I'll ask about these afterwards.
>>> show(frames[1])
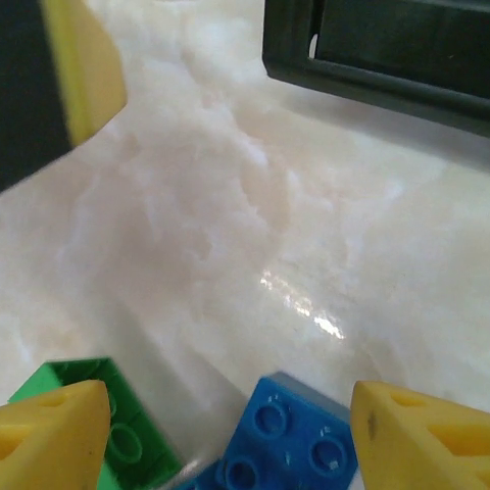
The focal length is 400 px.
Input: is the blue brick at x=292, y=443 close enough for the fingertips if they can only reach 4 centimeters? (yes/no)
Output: yes
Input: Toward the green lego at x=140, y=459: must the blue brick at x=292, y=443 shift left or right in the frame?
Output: left
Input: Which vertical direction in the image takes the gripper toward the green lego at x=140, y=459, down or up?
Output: down
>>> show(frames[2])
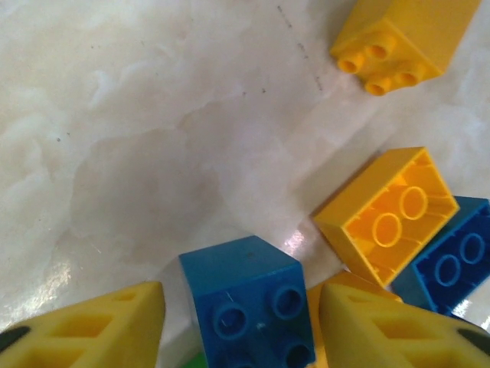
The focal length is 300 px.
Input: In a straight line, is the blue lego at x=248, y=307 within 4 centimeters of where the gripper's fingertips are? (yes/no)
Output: yes
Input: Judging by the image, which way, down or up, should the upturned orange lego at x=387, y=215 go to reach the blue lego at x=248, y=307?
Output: down
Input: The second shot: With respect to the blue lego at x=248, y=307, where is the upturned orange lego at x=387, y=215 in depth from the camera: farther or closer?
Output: farther
